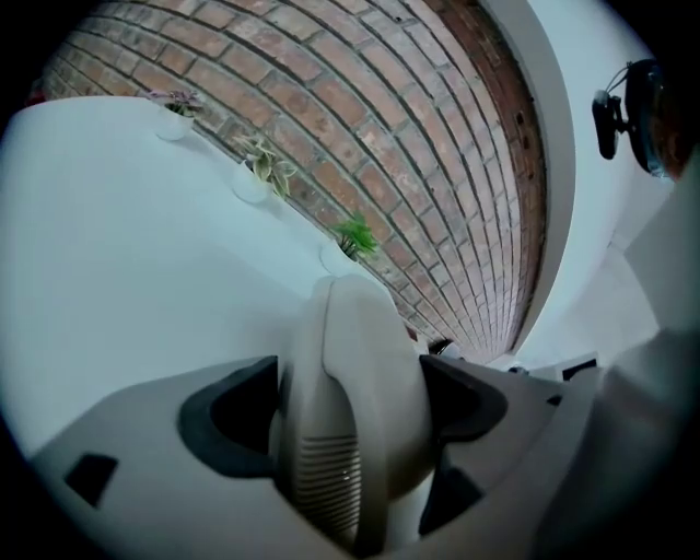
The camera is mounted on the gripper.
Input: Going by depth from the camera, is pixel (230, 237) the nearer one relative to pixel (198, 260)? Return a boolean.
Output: False
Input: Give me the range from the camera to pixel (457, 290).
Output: 22.9 in
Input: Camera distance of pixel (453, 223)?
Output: 15.5 in
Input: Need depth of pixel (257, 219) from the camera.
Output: 7.8 in
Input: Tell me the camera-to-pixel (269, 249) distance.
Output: 7.2 in
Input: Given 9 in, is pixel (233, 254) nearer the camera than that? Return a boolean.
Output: True
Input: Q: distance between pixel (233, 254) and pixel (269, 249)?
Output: 2.0 in
